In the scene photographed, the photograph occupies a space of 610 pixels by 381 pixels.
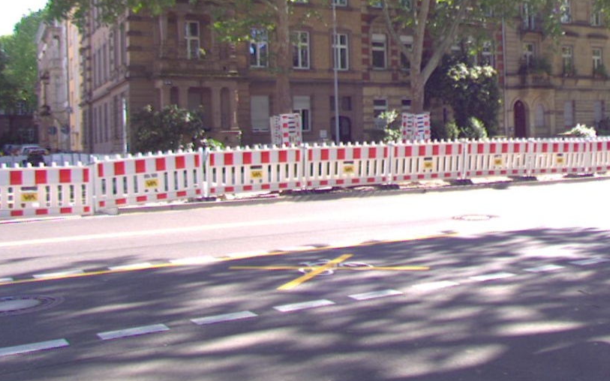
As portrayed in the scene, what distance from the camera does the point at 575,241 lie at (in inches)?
376

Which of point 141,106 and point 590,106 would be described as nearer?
point 141,106

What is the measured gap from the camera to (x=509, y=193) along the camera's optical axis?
18.2 m

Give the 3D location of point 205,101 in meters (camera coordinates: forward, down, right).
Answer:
(39.21, -4.47, -4.99)

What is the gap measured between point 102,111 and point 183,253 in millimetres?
39526

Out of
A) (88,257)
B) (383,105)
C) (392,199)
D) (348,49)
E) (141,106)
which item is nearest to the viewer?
(88,257)

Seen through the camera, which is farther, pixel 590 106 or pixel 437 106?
pixel 590 106

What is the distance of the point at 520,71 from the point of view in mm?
48772

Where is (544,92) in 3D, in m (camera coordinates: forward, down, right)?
(49.21, -6.44, 16.35)

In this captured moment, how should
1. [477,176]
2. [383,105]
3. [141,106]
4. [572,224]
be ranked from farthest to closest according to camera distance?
1. [383,105]
2. [141,106]
3. [477,176]
4. [572,224]

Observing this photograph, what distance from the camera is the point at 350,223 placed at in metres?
12.6

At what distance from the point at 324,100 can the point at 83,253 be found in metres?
33.8

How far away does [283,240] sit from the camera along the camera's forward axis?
35.8 feet

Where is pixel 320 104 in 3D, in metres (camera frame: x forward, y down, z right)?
(43.14, -4.80, 0.96)

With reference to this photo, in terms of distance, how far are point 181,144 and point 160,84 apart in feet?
9.70

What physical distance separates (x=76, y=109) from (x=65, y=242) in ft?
154

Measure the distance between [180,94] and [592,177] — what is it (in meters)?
22.1

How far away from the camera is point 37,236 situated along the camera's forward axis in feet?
40.2

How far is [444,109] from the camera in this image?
45.2m

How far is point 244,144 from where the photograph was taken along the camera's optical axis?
40171mm

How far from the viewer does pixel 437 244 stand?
9864mm

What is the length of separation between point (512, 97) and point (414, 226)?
39.5 metres

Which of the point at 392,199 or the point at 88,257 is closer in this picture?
the point at 88,257
